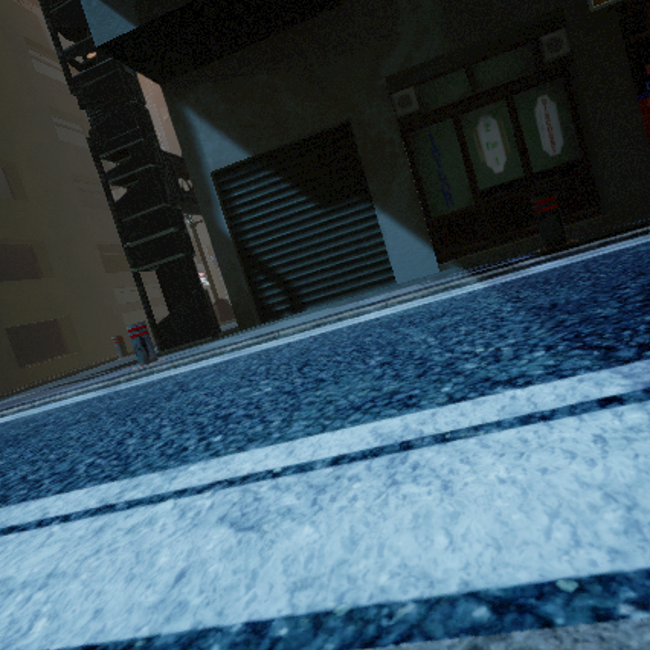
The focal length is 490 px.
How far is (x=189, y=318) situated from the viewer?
8.08 metres

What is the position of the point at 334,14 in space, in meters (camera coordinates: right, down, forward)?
(0.14, -4.40, 6.94)

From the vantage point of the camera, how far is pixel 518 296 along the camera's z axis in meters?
2.88

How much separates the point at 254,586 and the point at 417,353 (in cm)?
147

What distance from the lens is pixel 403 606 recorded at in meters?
0.67

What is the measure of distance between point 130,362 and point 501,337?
788 centimetres

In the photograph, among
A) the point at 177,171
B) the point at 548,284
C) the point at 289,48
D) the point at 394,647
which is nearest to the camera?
the point at 394,647

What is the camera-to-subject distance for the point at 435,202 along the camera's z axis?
291 inches

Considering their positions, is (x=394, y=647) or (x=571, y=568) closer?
(x=394, y=647)

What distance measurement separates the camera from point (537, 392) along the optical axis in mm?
1223

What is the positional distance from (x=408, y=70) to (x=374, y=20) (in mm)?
816

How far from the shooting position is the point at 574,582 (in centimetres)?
62

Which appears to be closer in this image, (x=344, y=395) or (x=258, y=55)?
(x=344, y=395)

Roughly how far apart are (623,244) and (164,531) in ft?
13.3

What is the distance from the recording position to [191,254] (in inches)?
327

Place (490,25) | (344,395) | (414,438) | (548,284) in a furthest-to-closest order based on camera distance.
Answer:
(490,25), (548,284), (344,395), (414,438)

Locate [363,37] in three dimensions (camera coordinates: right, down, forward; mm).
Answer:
(550, -4063, 6910)

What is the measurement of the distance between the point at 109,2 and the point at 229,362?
16.6ft

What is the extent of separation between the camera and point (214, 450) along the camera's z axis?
1.60m

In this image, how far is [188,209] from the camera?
9.75m

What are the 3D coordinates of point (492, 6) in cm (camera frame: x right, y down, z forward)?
(223, -425, 652)

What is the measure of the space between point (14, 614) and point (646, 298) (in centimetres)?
216

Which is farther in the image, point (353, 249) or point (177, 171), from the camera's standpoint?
point (177, 171)
